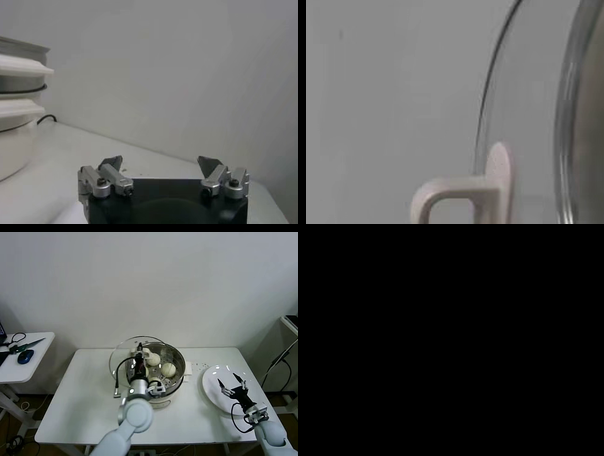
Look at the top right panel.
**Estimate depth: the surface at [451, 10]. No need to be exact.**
That's 52 cm.

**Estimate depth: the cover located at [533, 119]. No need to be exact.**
That's 54 cm.

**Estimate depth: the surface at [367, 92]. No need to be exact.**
That's 51 cm.

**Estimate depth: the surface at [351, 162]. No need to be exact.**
That's 51 cm.

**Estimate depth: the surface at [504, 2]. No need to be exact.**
That's 53 cm.

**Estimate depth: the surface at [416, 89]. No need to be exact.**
That's 52 cm.

